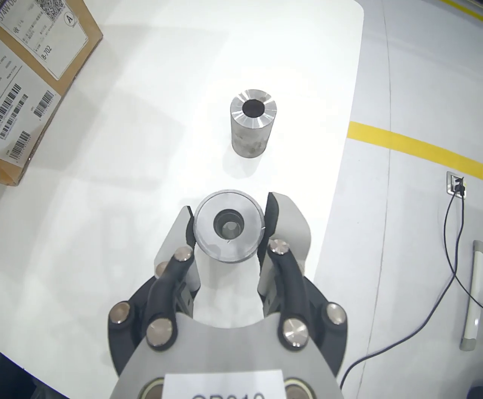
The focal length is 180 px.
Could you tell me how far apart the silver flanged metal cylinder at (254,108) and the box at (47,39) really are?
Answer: approx 249 mm
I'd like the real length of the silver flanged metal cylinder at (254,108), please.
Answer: It comes to about 63 mm.
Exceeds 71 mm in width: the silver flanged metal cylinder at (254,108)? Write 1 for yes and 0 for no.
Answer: 0
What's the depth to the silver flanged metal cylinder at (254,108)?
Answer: It's about 157 mm away.
